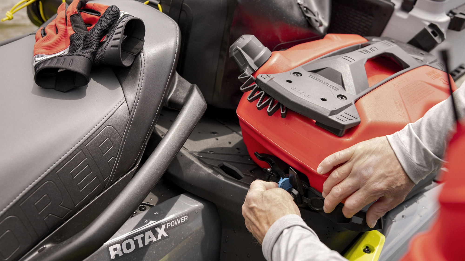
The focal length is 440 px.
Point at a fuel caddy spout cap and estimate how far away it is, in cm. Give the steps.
Location: (249, 53)
Edge pixels: (232, 43), (264, 62)
Span in the image = sqrt((264 - 232)^2 + (62 - 43)^2) = 37 px
Actual span: about 7.1 cm
Distance = focal length * actual span / span in the image = 440 * 7.1 / 37 = 84.4 cm
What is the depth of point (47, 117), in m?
0.664
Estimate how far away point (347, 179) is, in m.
0.684
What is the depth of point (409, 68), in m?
0.859
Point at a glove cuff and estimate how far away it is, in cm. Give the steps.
Location: (63, 72)
Edge pixels: (34, 76), (91, 68)
Span in the image = sqrt((91 - 34)^2 + (76 - 68)^2) = 58 px
Actual span: about 9.1 cm
Distance = focal length * actual span / span in the image = 440 * 9.1 / 58 = 69.0 cm
